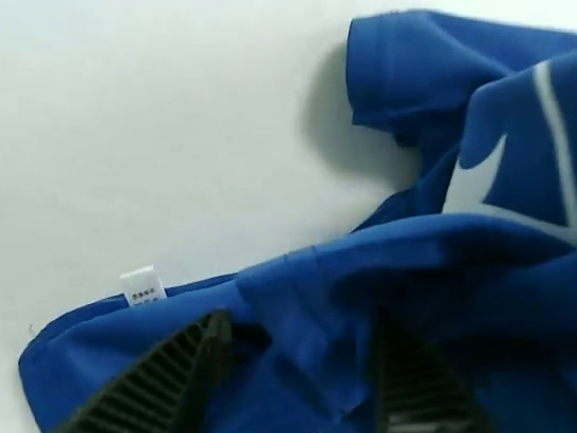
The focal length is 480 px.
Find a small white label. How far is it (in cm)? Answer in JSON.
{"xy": [143, 284], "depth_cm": 20.5}
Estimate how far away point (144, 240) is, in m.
0.21
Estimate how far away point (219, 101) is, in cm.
21.1
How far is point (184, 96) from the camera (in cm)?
21.1
